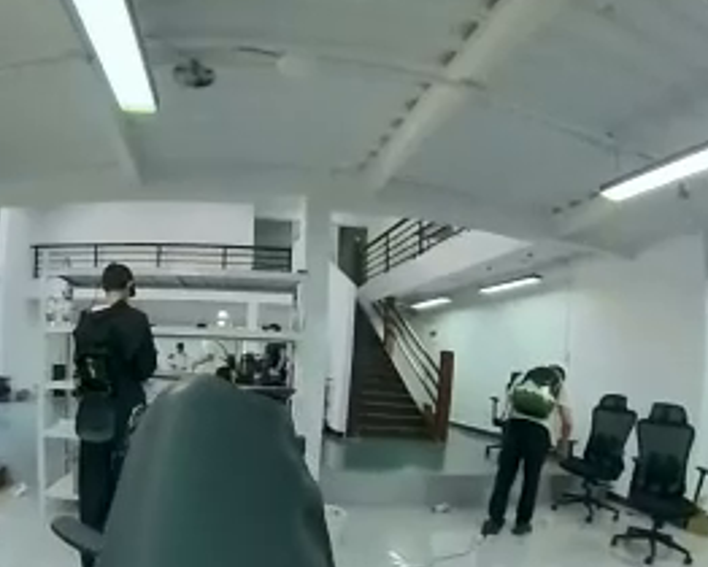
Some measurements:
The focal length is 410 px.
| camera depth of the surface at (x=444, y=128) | 2.973 m |
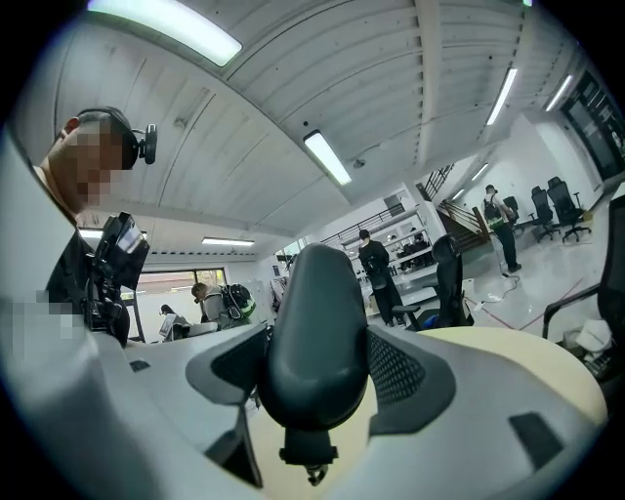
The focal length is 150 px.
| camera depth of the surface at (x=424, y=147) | 2.006 m |
